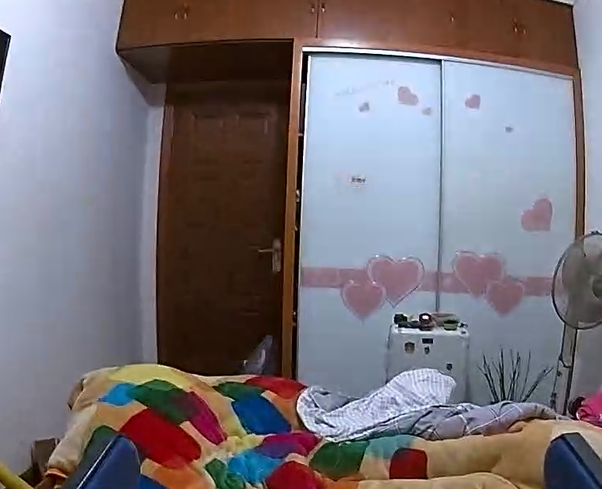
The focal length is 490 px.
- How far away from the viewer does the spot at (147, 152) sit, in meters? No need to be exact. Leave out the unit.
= 3.1
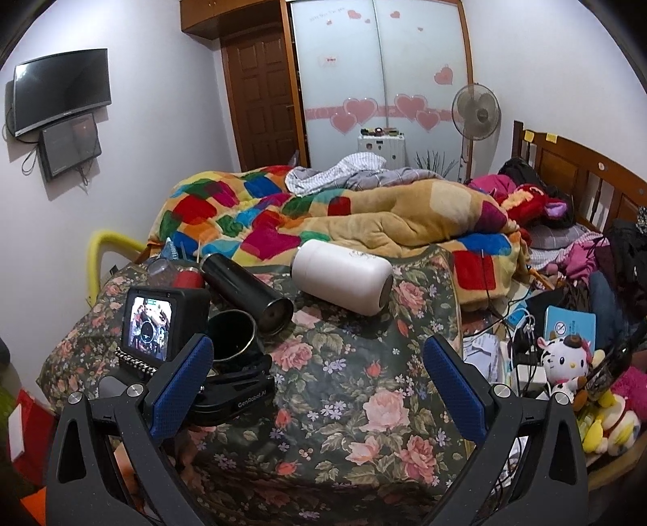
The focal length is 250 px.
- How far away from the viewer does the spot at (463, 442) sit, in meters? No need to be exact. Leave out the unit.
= 0.2
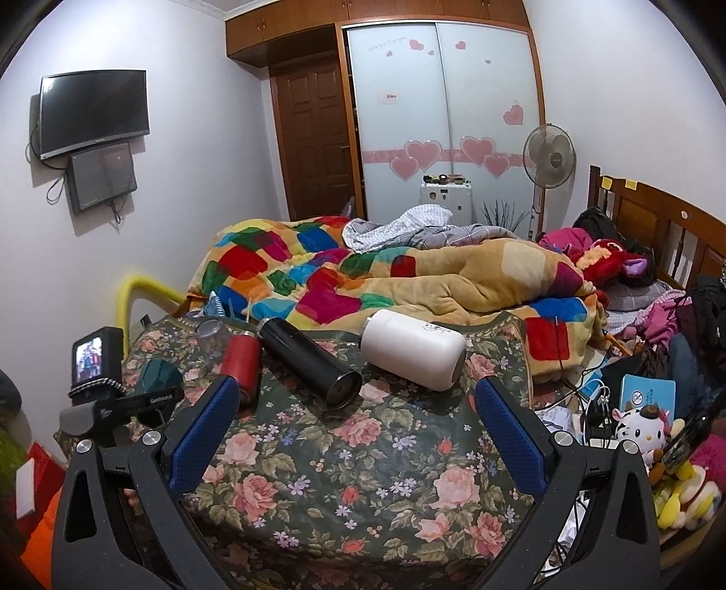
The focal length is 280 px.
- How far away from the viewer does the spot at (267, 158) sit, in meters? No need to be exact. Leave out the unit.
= 2.6
